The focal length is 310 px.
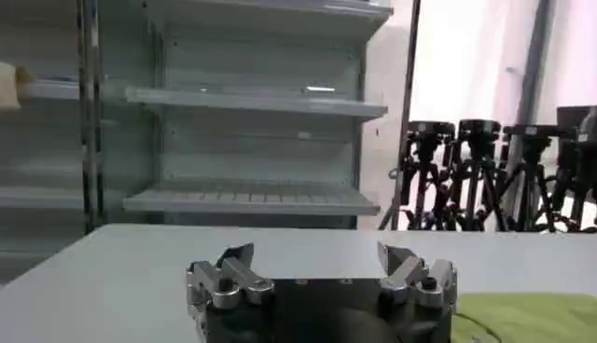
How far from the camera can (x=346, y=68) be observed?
1.436m

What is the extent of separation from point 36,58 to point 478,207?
81.40 inches

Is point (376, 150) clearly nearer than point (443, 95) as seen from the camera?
Yes

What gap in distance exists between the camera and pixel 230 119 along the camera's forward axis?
1378 millimetres

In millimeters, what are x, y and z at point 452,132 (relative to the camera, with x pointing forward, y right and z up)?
(1159, 580, 161)

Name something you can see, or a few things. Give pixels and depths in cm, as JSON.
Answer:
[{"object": "shirt", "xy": [527, 315], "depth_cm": 37.6}]

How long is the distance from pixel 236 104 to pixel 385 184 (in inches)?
31.56

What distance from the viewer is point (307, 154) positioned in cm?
144.1

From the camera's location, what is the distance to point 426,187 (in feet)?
4.205

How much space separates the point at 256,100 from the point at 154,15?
22.59 inches

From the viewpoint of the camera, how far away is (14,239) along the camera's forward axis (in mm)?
1321

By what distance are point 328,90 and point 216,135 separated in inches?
21.79

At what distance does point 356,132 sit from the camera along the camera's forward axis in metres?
1.456

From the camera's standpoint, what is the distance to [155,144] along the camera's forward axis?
1336 millimetres

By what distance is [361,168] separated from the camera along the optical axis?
1.481 m

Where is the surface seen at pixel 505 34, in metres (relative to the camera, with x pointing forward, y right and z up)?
(1.734, 1.169, 0.804)

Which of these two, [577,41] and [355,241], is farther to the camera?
[577,41]

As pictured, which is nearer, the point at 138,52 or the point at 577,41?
the point at 138,52
